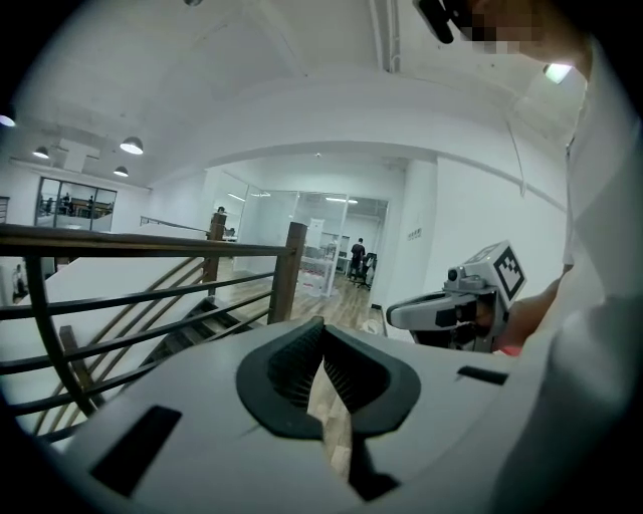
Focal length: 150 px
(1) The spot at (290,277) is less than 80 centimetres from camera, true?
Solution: No.
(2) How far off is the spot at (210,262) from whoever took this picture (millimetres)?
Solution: 2126
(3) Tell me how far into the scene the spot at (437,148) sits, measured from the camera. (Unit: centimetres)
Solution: 105
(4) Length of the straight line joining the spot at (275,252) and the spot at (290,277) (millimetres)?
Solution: 488
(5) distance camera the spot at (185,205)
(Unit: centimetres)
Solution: 283
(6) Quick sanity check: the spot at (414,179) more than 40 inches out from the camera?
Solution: Yes.
